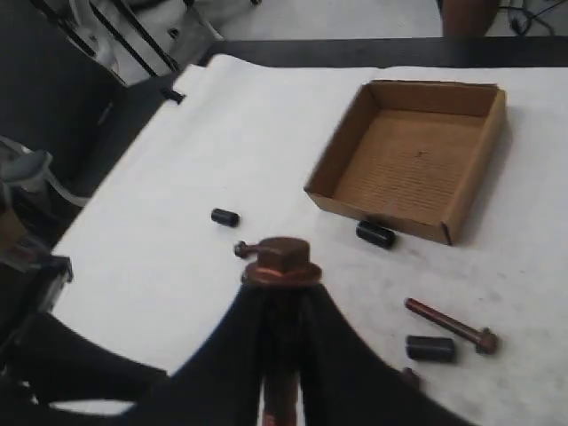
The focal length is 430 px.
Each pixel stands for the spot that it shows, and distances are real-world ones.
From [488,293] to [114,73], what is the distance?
1672 millimetres

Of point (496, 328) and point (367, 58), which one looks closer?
point (496, 328)

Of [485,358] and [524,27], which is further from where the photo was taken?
[524,27]

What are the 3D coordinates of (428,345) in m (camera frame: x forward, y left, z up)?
(0.335, -0.109, -0.116)

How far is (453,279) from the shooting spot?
1.212 feet

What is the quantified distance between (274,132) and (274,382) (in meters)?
0.50

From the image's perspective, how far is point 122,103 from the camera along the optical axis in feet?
5.33

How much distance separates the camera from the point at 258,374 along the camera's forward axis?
0.311 ft

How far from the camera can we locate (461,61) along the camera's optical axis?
0.50m

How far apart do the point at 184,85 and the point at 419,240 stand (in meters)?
0.54

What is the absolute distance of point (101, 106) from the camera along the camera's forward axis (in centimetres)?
161.9

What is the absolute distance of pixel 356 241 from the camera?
436 mm

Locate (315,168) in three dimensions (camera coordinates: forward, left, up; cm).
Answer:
(46.1, -3.2, 2.7)

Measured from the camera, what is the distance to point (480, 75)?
1.567ft

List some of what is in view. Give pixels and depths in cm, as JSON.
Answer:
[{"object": "bolt", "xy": [281, 260], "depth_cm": 10.8}]

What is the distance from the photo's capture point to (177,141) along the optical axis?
698mm

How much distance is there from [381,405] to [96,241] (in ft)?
2.17

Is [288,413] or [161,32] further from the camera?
[161,32]
